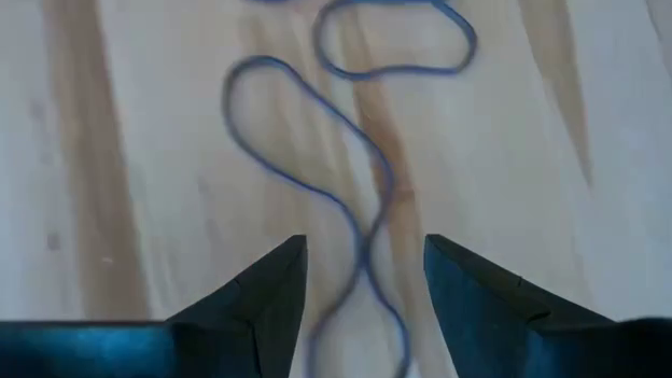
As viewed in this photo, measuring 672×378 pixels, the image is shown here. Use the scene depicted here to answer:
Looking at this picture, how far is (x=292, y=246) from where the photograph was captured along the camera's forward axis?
0.095 meters

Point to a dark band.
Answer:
[358,200]

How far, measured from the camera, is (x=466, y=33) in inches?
6.23

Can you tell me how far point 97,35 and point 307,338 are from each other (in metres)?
0.133

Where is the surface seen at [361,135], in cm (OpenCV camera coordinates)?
(1.0, -2.2, 14.1)

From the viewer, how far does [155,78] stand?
0.416ft

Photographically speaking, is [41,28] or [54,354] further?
[41,28]

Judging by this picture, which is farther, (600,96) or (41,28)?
(600,96)

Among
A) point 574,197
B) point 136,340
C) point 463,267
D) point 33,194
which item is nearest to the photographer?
point 136,340

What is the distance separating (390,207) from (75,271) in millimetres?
112

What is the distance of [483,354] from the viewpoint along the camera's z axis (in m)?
0.072

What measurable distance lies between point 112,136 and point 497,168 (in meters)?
0.152

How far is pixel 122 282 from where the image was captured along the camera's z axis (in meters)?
0.116

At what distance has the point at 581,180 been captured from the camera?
6.37 inches

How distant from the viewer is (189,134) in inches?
5.00

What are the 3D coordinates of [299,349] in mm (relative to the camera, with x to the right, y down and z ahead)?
(-13, 58, 125)

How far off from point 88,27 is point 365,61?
4.06 inches

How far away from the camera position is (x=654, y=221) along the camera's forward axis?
0.168 meters
